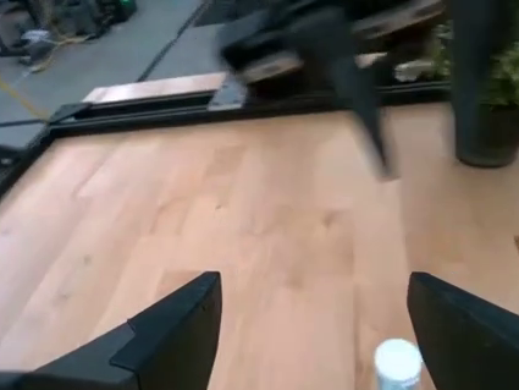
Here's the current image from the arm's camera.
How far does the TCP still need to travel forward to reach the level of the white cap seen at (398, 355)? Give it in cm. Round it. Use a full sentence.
To be level with the white cap seen at (398, 355), the gripper must still advance 10 centimetres.
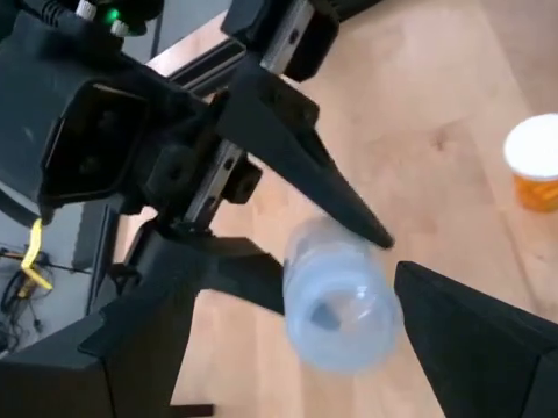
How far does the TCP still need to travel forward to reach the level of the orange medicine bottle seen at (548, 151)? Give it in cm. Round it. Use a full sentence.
To be level with the orange medicine bottle seen at (548, 151), the gripper must still advance 13 centimetres.
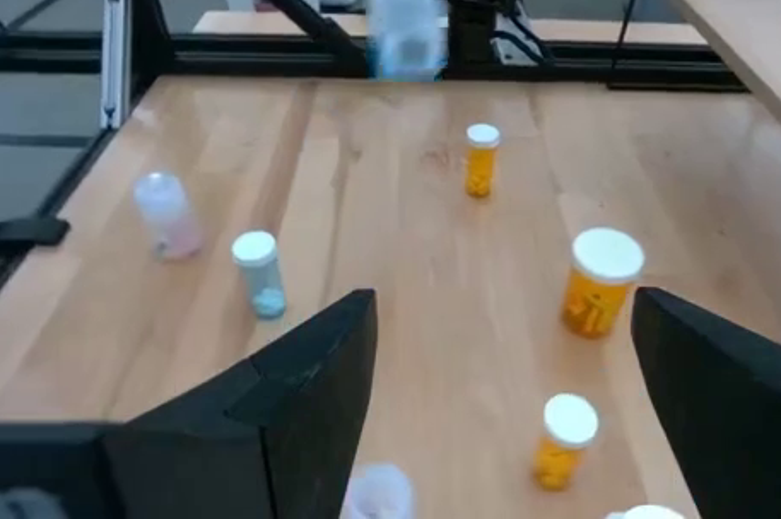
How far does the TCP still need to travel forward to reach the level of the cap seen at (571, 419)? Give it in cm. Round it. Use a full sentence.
To be level with the cap seen at (571, 419), the gripper must still advance 12 centimetres.
